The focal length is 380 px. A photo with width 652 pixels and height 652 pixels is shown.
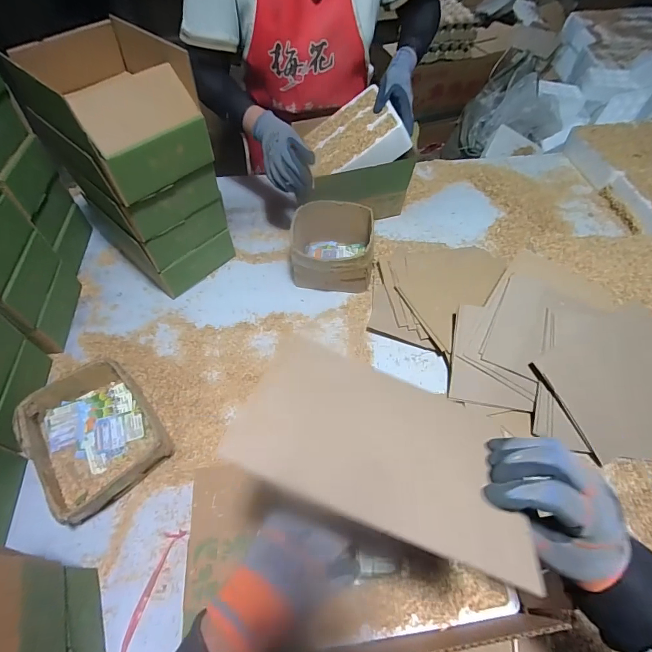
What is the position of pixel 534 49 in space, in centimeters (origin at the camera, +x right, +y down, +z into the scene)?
(114.3, -152.1, 211.0)

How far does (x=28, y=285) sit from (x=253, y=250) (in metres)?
0.468

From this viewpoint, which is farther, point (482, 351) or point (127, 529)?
point (482, 351)

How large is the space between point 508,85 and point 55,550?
250.2 cm

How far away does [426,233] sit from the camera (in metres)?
1.011

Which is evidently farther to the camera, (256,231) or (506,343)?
(256,231)

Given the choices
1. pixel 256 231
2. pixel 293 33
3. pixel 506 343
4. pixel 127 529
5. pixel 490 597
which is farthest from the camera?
pixel 256 231

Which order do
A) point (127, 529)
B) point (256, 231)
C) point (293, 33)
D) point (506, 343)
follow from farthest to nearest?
point (256, 231), point (293, 33), point (506, 343), point (127, 529)

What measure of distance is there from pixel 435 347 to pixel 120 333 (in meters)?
0.681

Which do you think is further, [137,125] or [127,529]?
[137,125]

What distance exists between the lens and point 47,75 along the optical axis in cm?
67.9

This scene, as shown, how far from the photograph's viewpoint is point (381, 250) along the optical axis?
92.6 centimetres

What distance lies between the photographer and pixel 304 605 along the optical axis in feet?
1.098

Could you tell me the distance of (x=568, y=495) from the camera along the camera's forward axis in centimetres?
27.9

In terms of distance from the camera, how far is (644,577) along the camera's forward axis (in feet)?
0.959

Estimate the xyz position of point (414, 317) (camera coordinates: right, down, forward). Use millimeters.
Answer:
(187, -19, 814)

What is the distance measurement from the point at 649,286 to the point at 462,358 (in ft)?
1.438

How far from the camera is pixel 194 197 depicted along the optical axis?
768 millimetres

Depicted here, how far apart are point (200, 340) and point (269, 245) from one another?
0.311m

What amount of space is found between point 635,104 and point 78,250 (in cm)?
234.6

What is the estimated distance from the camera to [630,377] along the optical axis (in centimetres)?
69.1

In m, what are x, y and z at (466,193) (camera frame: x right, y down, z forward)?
(0.397, -0.376, 1.087)

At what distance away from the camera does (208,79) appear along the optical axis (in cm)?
90.6
